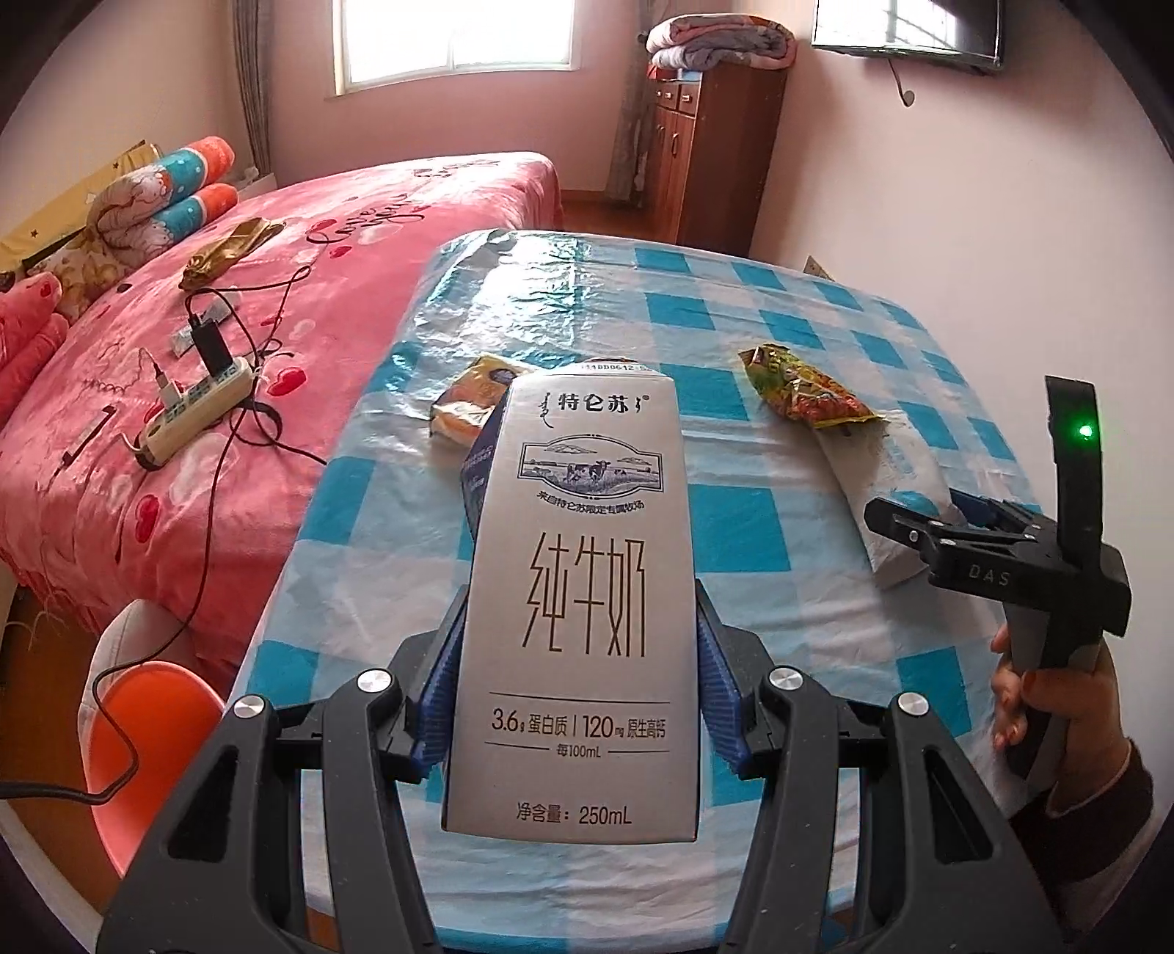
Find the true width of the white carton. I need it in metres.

0.052

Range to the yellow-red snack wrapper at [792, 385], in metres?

0.263

